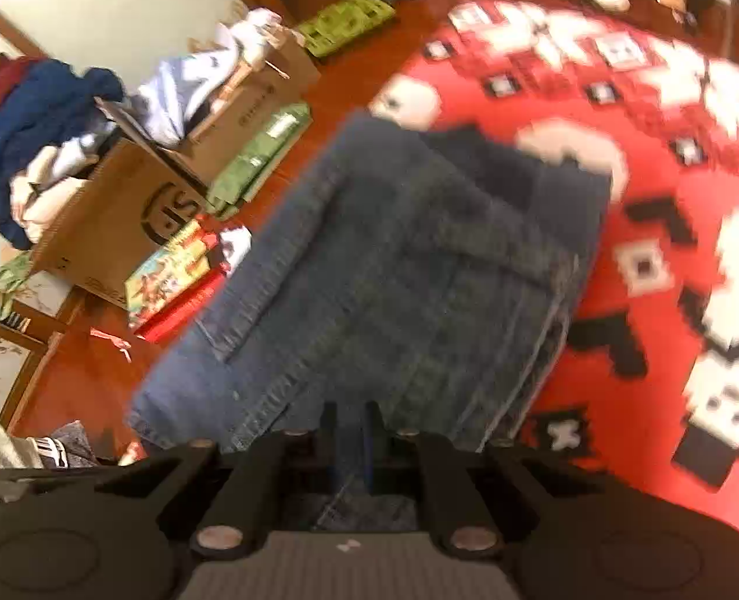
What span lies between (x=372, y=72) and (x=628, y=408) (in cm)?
121.3

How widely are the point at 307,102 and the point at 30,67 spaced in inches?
32.32

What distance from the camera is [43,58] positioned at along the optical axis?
83.0cm

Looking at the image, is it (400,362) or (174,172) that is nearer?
(400,362)

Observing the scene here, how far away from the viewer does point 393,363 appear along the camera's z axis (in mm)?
182

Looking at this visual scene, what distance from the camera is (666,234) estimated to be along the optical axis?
0.19 metres

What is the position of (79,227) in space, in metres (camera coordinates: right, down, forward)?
(-0.736, -0.189, 0.912)

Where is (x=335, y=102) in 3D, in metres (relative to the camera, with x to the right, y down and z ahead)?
(-0.093, -0.567, 1.146)

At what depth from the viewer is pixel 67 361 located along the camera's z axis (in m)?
1.24

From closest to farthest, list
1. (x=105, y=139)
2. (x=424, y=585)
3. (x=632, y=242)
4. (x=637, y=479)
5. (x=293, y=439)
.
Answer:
(x=424, y=585) → (x=293, y=439) → (x=637, y=479) → (x=632, y=242) → (x=105, y=139)

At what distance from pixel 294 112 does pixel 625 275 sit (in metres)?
1.15

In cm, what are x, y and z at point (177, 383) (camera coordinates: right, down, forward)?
(-11.1, 4.8, 22.9)

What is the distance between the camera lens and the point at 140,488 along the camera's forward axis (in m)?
0.07

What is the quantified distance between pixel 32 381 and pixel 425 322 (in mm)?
1790

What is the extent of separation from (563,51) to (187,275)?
0.94 m

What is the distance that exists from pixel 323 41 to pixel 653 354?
1393 millimetres

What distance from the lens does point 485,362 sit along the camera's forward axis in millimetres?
169

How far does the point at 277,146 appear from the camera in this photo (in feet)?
3.66

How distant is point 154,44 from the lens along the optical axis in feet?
3.56

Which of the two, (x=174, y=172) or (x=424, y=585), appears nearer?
(x=424, y=585)

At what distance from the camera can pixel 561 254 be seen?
17.2 cm

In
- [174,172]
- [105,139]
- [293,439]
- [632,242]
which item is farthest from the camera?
[174,172]

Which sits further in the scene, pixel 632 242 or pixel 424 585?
pixel 632 242
